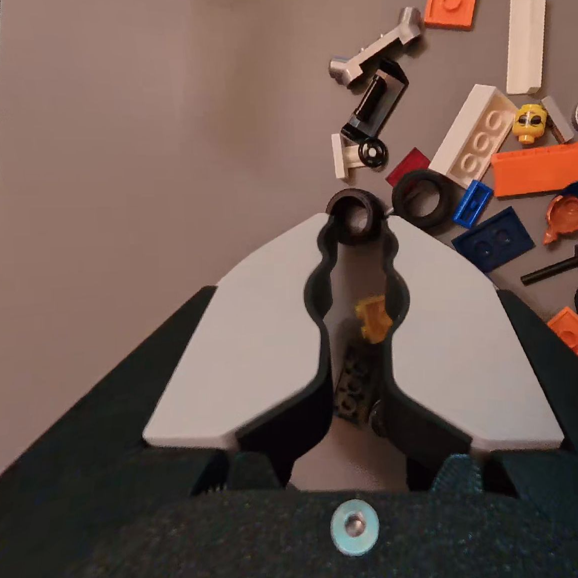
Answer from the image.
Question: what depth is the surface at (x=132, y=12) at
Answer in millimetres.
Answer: around 168 mm

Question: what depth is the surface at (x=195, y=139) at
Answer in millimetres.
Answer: around 169 mm

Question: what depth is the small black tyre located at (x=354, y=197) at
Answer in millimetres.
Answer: around 140 mm

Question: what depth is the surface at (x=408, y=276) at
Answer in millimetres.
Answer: around 95 mm

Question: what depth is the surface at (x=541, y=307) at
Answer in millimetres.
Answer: around 131 mm

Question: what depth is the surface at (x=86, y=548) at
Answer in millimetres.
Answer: around 59 mm

